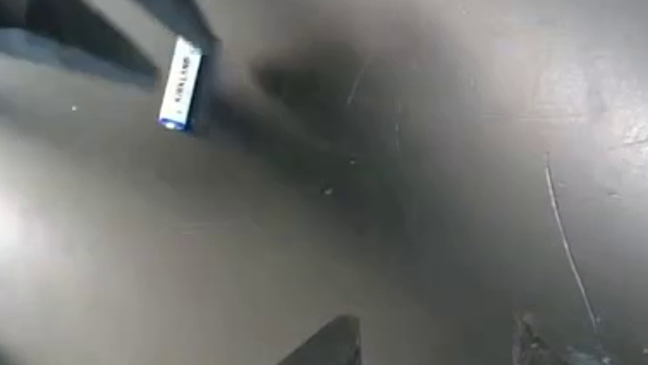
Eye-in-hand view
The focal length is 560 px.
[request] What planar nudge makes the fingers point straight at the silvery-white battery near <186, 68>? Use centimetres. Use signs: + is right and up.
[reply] [-9.0, 4.3]
